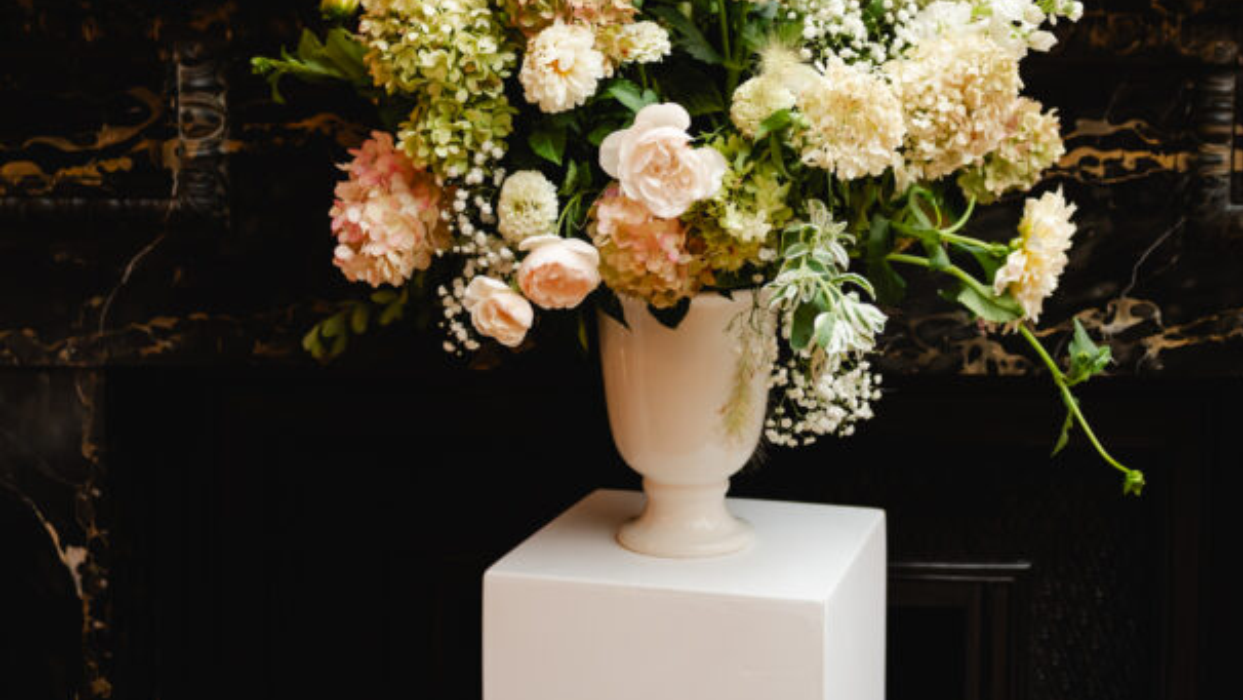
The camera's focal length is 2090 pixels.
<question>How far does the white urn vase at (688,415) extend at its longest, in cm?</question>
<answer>roughly 23.9 centimeters</answer>
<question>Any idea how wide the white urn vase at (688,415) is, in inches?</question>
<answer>roughly 5.5 inches</answer>
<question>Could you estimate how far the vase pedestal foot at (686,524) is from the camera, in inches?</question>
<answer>roughly 75.9 inches</answer>
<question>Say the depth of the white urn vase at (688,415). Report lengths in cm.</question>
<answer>roughly 187.2 centimeters</answer>
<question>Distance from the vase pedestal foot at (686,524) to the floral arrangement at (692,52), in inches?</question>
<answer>roughly 17.8 inches</answer>
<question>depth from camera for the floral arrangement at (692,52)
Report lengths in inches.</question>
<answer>roughly 70.0 inches</answer>
